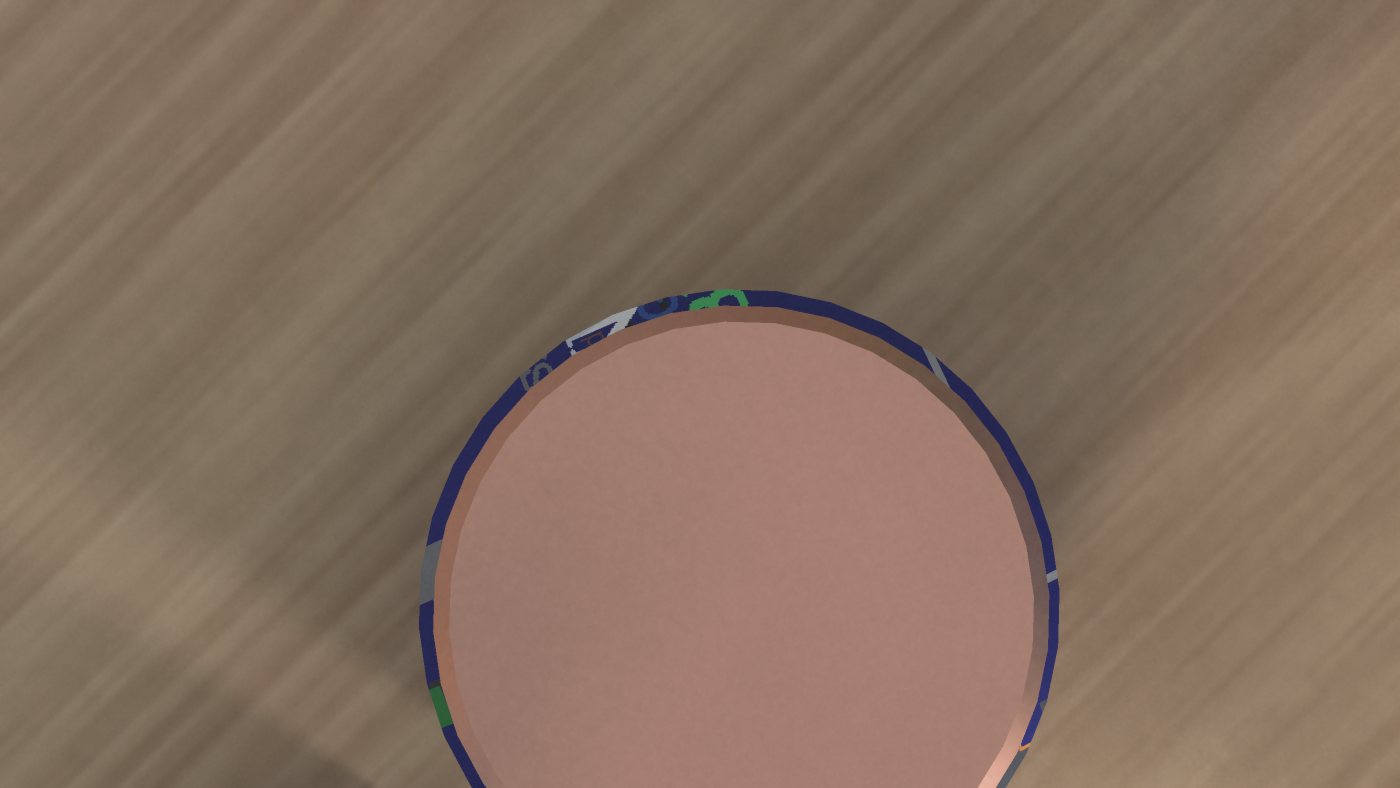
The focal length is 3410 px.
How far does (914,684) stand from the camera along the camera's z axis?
0.396m

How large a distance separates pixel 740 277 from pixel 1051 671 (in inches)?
4.40

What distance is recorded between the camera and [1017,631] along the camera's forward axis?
1.299 feet

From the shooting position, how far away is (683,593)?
1.299 ft

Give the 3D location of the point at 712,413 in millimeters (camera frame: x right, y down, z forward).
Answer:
(1, 2, 397)

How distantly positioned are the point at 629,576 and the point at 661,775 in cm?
2.3

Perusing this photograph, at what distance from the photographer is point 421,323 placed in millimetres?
508

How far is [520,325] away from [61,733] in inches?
3.58

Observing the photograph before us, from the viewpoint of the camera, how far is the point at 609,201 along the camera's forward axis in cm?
50.8

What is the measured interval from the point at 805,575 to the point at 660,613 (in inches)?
0.69

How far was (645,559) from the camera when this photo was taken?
0.396 m

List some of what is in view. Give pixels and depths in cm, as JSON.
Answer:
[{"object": "jar", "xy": [739, 563], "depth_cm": 39.6}]

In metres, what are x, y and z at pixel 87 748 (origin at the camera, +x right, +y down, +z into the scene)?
(-0.091, 0.053, 0.505)

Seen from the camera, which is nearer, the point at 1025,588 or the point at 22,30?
the point at 1025,588

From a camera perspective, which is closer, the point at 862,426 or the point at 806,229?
the point at 862,426

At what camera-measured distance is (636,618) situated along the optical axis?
39.6 centimetres

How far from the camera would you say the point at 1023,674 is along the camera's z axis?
0.396 m
